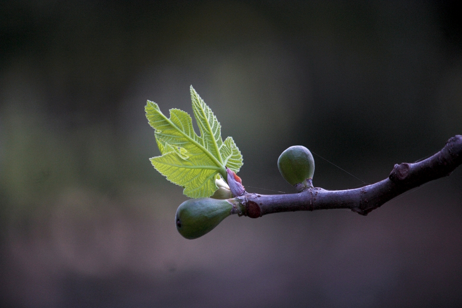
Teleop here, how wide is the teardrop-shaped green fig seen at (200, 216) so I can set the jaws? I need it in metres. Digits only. 0.017
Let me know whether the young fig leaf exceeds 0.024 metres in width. yes
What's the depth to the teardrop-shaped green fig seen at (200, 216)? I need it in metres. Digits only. 0.242
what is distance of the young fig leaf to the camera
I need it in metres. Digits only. 0.266
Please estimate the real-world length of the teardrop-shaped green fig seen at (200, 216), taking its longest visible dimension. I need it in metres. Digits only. 0.028
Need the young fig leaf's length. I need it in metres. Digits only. 0.057
